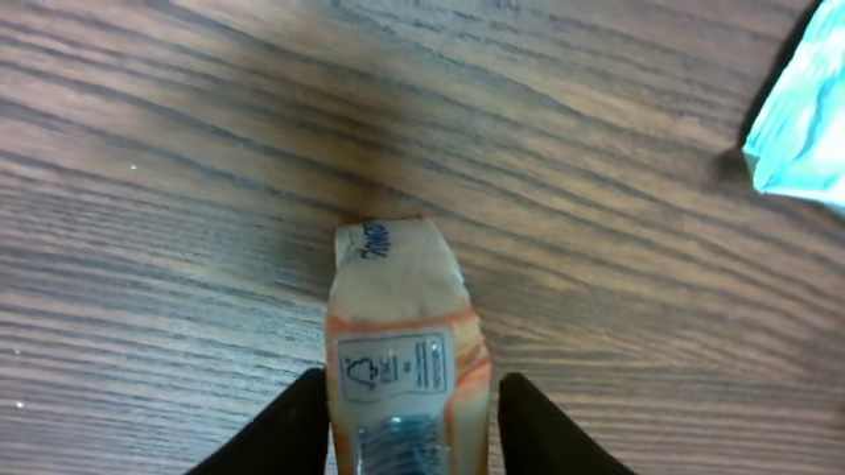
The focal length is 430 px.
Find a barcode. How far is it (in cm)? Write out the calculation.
Pixel: (403, 450)
Endpoints: (359, 445), (441, 445)
Apparent span = 441 - 359 = 82 px
Physical span: about 1.4 cm
Distance = focal length * physical span / apparent span = 430 * 1.4 / 82 = 7.3 cm
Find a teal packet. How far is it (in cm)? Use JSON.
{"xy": [794, 149], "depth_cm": 10.9}
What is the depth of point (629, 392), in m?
0.141
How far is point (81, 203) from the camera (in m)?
0.099
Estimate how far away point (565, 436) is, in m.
0.064
